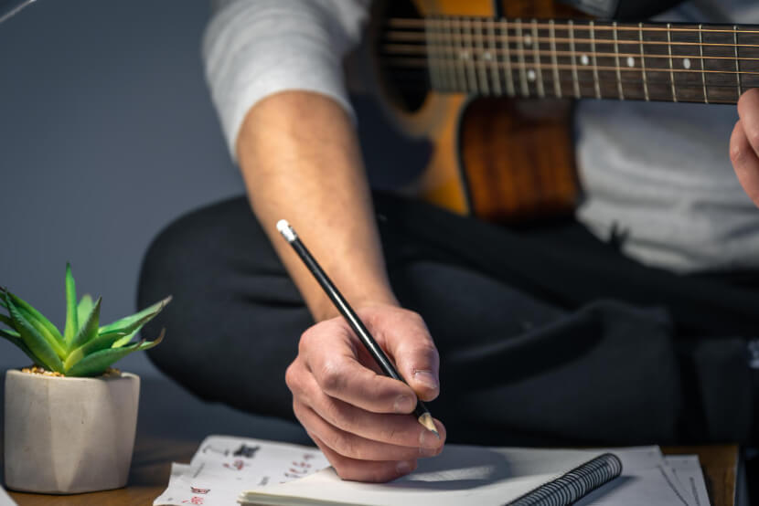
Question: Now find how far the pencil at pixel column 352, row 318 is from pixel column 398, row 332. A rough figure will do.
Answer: 3 cm

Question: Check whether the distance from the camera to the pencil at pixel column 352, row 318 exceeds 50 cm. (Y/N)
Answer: Y

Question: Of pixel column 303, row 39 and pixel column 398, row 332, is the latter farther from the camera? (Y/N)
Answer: N

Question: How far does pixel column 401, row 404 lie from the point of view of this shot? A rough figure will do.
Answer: 69 cm

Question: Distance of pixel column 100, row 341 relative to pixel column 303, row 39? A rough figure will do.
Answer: 38 cm

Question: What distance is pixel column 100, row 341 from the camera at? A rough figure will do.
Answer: 77 cm

